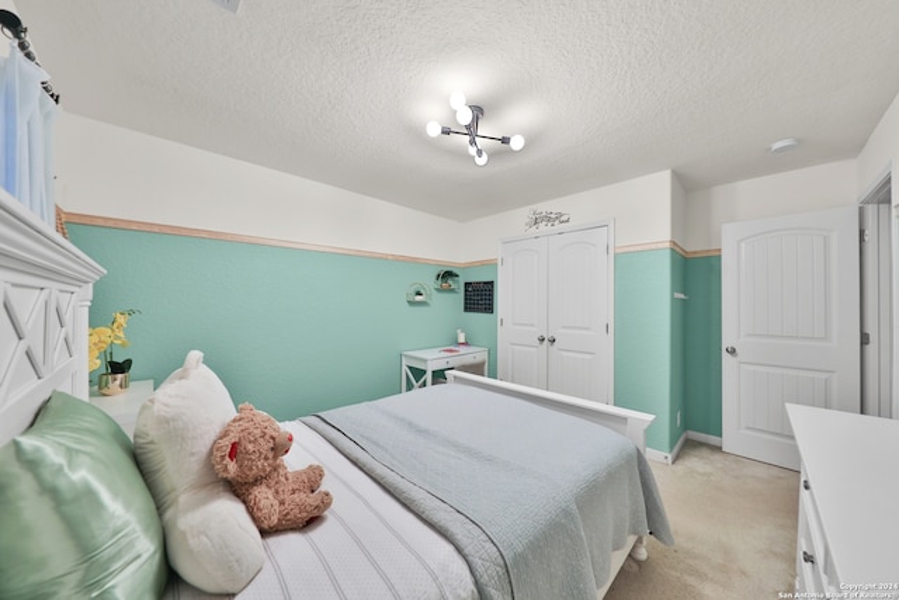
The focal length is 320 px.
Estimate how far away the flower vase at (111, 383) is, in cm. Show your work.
Endpoints: (97, 385), (129, 385)
Actual size ~ 17.5 cm
Size in the image = 129 - 97 = 32 px
Distance from the camera = focal length * actual size / size in the image = 320 * 17.5 / 32 = 175.0 cm
